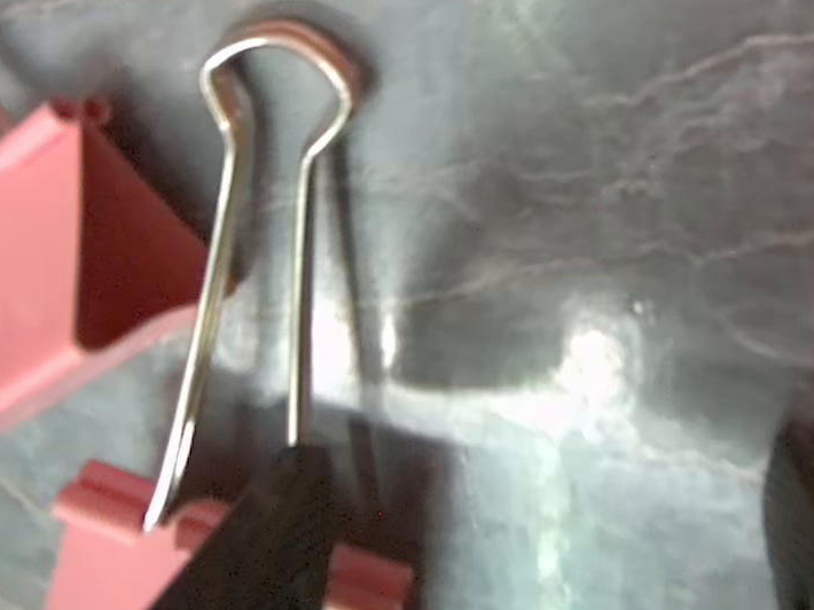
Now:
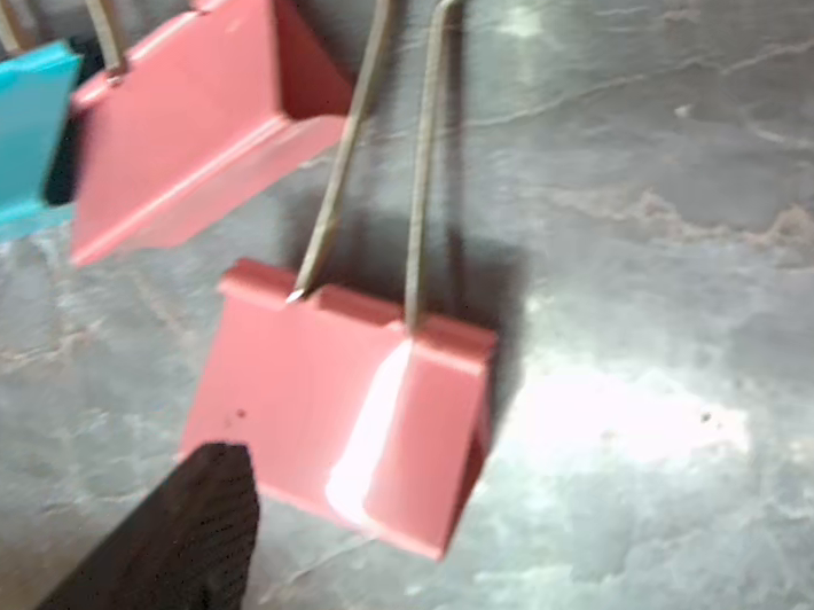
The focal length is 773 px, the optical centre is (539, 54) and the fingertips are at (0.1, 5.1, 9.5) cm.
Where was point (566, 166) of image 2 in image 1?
[491, 364]
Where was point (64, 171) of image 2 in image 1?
out of view
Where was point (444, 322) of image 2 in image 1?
[348, 552]
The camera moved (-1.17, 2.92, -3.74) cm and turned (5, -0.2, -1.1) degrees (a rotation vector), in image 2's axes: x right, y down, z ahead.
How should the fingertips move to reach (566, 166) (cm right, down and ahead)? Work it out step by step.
Match in image 1: (491, 364)
Lens distortion: small
With the camera's turn undone = (491, 364) rotated by (-5, 0.2, 1.1) degrees = (485, 444)
Disparity in y = 444 - 166 = 278 px
Pixels from centre = 444 - 54 = 390 px
Depth = (focal length * move down - pixels from centre * move ahead) / disparity = (773 * 2.92 - 390 * (-3.74)) / 278 = (2257.16 - (-1458.6)) / 278 = 3715.76 / 278 = 13.4 cm
Right of the camera = (x - centre x) * depth / focal length = (566 - 539) * 13.4 / 773 = 0.5 cm
Down from the camera = (y - centre y) * depth / focal length = (166 - 54) * 13.4 / 773 = 1.9 cm
Offset = (right, down, depth) - fingertips = (0.5, 1.9, 13.4) - (0.1, 5.1, 9.5) = (0.4, -3.2, 3.9) cm
Is that point where the fingertips would close? no
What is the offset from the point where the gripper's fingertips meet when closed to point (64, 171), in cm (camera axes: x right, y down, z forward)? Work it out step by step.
Match in image 1: out of view, so can't triangulate
Estimated depth ≈ 14.7 cm
Right of the camera = (x - centre x) * depth / focal length = (64 - 539) * 14.7 / 773 = -9.0 cm
Down from the camera = (y - centre y) * depth / focal length = (171 - 54) * 14.7 / 773 = 2.2 cm
Offset = (right, down, depth) - fingertips = (-9.0, 2.2, 14.7) - (0.1, 5.1, 9.5) = (-9.1, -2.9, 5.2) cm
Is that point where the fingertips would close? no
